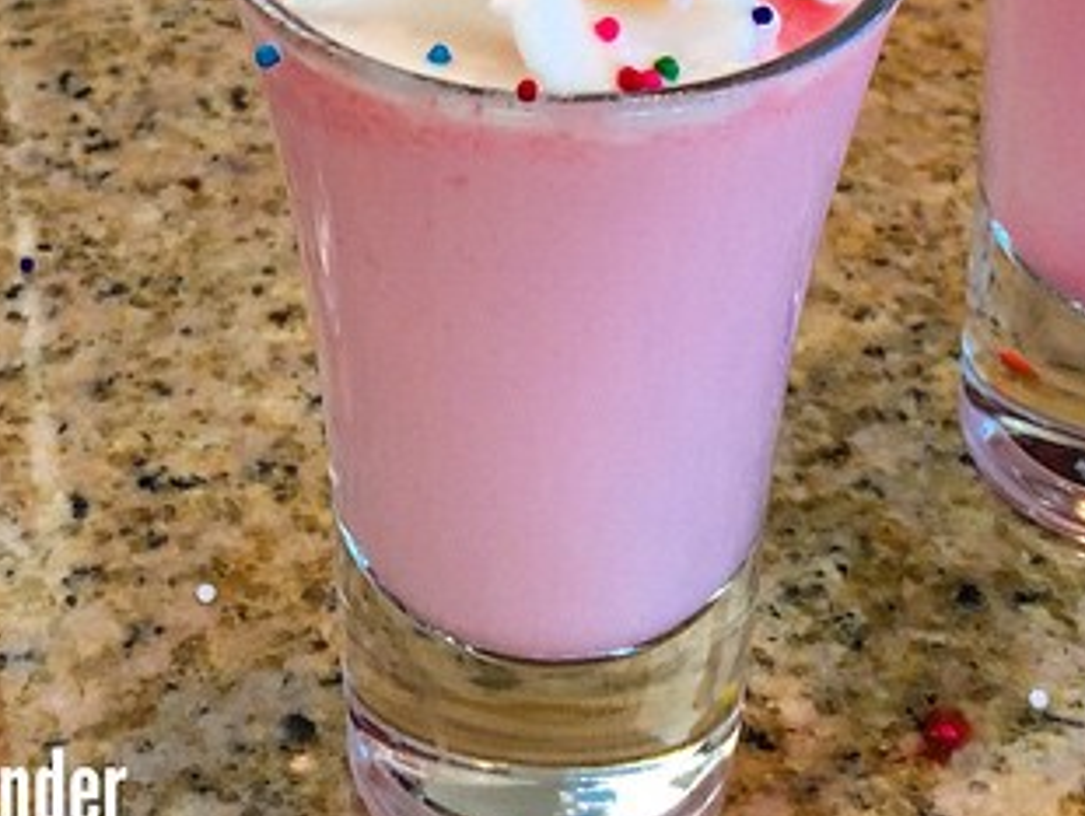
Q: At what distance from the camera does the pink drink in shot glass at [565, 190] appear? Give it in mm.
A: About 315 millimeters.
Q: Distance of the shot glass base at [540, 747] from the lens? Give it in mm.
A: The camera is 348 millimeters from the shot glass base at [540, 747].
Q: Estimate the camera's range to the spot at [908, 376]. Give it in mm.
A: Approximately 407 millimeters.
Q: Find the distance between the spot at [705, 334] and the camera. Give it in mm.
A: Roughly 331 millimeters.
